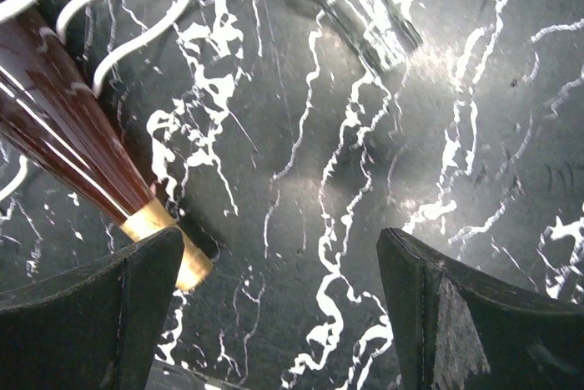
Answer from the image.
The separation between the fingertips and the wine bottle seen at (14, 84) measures 18cm.
